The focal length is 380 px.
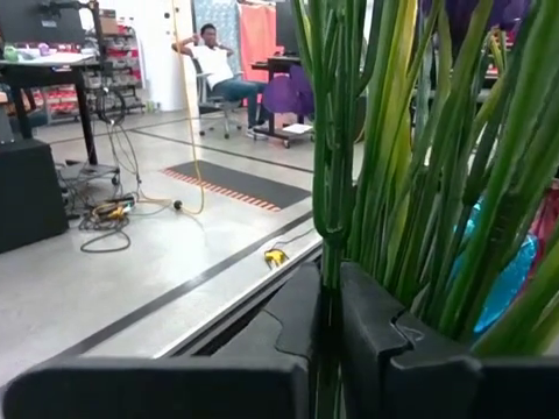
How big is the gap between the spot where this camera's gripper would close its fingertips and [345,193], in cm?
2.6

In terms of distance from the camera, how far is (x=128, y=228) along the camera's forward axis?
97.55 inches

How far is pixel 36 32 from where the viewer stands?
2.522 meters

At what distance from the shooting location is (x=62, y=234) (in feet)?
7.893

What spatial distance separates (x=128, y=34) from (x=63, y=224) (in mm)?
3636

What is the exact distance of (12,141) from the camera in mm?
2334

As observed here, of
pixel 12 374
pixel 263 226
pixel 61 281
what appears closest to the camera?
pixel 12 374

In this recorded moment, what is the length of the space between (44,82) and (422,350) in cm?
326.6

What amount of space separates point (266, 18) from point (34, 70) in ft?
8.020

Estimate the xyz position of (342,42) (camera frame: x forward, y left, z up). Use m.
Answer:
(0.098, -0.017, 0.044)

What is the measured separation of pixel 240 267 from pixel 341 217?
199.5cm

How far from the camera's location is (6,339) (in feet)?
5.139

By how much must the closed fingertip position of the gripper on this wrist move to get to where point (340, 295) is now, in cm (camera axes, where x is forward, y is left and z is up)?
(-2.5, -0.1, 0.1)

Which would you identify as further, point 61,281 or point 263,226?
point 263,226

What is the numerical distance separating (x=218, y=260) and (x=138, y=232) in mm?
653

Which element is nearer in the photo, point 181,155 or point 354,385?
point 354,385

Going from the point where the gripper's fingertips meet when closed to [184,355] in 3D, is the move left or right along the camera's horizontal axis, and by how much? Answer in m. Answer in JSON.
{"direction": "left", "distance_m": 0.090}

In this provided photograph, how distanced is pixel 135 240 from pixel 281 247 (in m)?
0.897

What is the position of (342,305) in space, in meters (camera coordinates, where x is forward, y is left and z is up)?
(0.080, -0.014, -0.021)

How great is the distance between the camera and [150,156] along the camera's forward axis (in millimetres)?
3917

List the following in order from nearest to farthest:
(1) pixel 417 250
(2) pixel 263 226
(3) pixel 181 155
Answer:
(1) pixel 417 250, (2) pixel 263 226, (3) pixel 181 155

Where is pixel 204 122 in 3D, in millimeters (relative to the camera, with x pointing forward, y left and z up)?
(5118, 1010, 1168)

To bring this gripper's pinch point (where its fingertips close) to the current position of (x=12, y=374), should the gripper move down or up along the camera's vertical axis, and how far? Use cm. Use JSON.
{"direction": "down", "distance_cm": 59.2}

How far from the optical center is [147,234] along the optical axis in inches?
94.82

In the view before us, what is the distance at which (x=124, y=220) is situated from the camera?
101.88 inches

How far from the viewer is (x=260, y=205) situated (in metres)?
2.814
